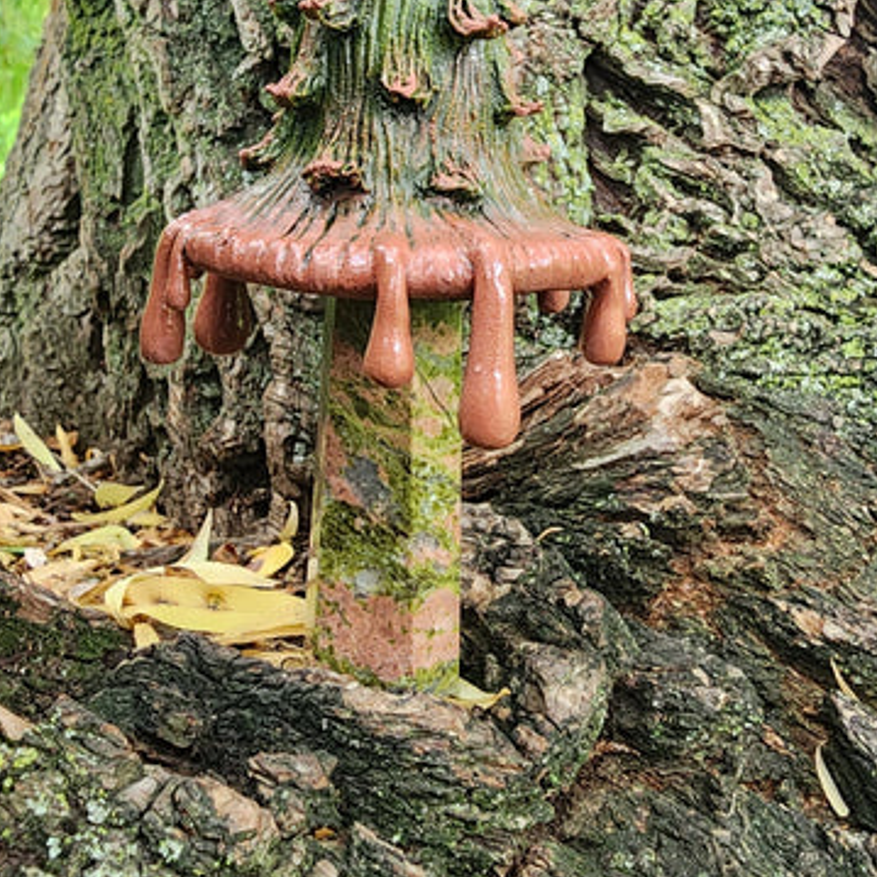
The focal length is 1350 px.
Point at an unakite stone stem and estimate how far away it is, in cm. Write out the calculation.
Pixel: (392, 504)
Endpoints: (372, 304), (387, 680)
Apparent span = √((387 − 372)² + (680 − 304)²) = 376 px
Actual span ≈ 9.2 cm
Distance from the camera = focal length × actual span / apparent span = 1350 × 9.2 / 376 = 33.0 cm
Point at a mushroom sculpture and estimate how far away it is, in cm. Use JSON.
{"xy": [399, 196], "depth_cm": 30.7}
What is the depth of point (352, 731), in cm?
30.1
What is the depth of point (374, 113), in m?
0.32
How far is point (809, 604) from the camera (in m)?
0.36
